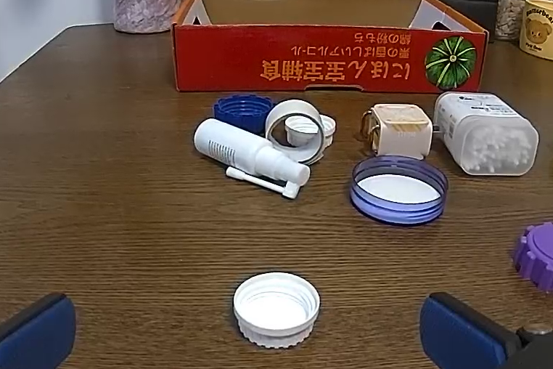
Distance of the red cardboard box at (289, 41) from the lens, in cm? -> Around 52.6 cm.
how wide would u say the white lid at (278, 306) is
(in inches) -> Around 1.6 in.
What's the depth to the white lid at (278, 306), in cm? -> Around 25.2 cm.
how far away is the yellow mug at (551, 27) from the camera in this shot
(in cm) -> Around 68.2 cm.
